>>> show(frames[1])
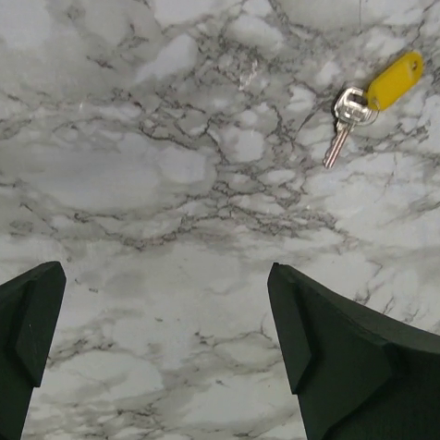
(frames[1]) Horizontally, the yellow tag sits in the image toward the right.
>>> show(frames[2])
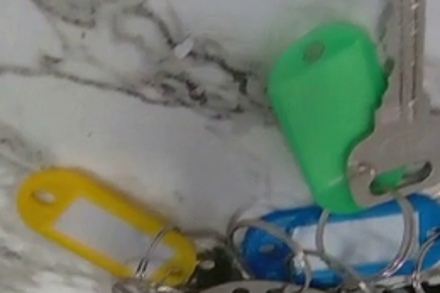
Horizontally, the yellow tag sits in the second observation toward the left.
